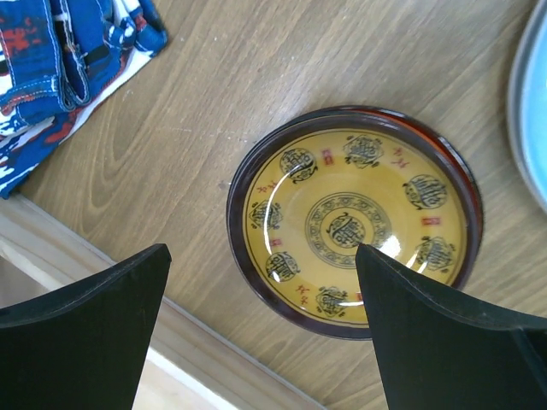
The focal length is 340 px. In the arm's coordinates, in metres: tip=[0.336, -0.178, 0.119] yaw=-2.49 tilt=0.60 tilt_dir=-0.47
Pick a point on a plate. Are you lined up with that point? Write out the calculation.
Plate: at (344, 177)
Spot straight below the gripper: (300, 199)
Offset right in the picture ≈ 0.029 m
Offset up in the picture ≈ 0.016 m
Picture right, in the arm's axes = (cos(yaw), sin(yaw)) = (cos(-2.49), sin(-2.49)) = (-0.795, -0.606)
Picture up, in the arm's axes = (-sin(yaw), cos(yaw)) = (0.606, -0.795)
Move = offset right * picture right + offset up * picture up = 0.029 * (-0.795, -0.606) + 0.016 * (0.606, -0.795) = (-0.013, -0.030) m
Target = tip + move = (0.336, -0.178) + (-0.013, -0.030) = (0.323, -0.208) m
Length of the move = sqrt((-0.013)^2 + (-0.030)^2) = 0.033 m
Lined up (within 0.02 m)? 0.033 >= 0.02, so no
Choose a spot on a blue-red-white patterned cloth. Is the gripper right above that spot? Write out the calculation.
Blue-red-white patterned cloth: at (69, 51)
Spot straight below the gripper: (300, 199)
Offset right in the picture ≈ -0.169 m
Offset up in the picture ≈ 0.095 m
Picture right, in the arm's axes = (cos(yaw), sin(yaw)) = (cos(-2.49), sin(-2.49)) = (-0.795, -0.606)
Picture up, in the arm's axes = (-sin(yaw), cos(yaw)) = (0.606, -0.795)
Move = offset right * picture right + offset up * picture up = -0.169 * (-0.795, -0.606) + 0.095 * (0.606, -0.795) = (0.192, 0.027) m
Target = tip + move = (0.336, -0.178) + (0.192, 0.027) = (0.528, -0.151) m
Length of the move = sqrt(0.192^2 + 0.027^2) = 0.194 m
Lined up (within 0.02 m)? 0.194 >= 0.02, so no
